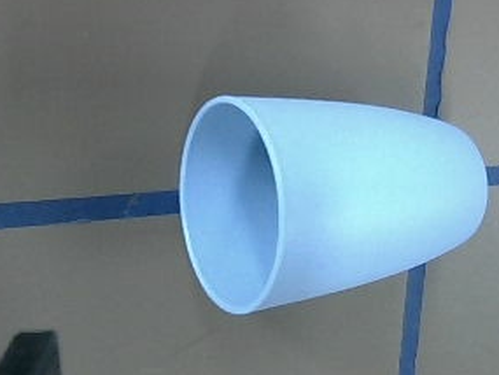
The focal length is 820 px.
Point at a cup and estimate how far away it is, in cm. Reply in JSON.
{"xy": [310, 197], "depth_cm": 26.8}
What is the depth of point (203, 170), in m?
0.316
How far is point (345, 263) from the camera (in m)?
0.280
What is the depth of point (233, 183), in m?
0.321
